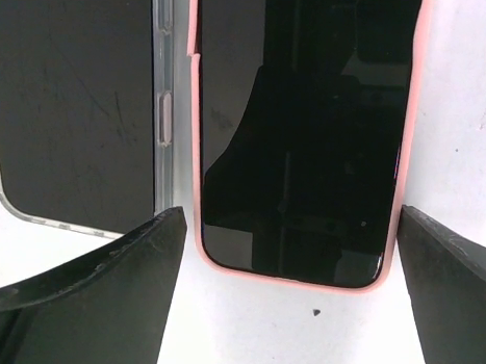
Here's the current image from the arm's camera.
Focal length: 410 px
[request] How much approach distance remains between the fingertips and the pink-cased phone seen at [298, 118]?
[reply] 1.4 cm
